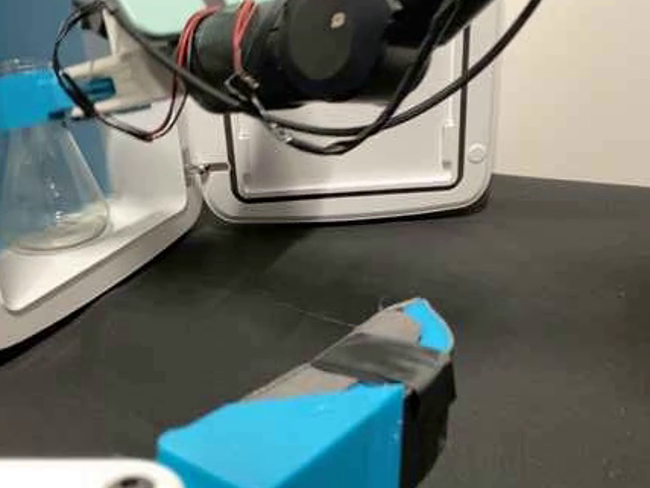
Report the point-to-point distance between pixel (x=120, y=315) and pixel (x=512, y=453). In cm, please. Tell me briefly.
approx 29.0 cm

Report the point-to-point distance between pixel (x=552, y=193) and pixel (x=614, y=438). In cm, please. Tell me briefly.
approx 37.6 cm

Report the point-to-point distance between pixel (x=470, y=174) and pixel (x=593, y=139). In cm, please. Tell me briefly.
approx 16.6 cm

Along the viewing direction, how far away is pixel (x=614, y=438), in cm? Tell me briefly.
34.7 cm.

Where along the depth axis is pixel (x=512, y=453), counting from the camera, in cm? Tell me briefly.
Roughly 34.0 cm.

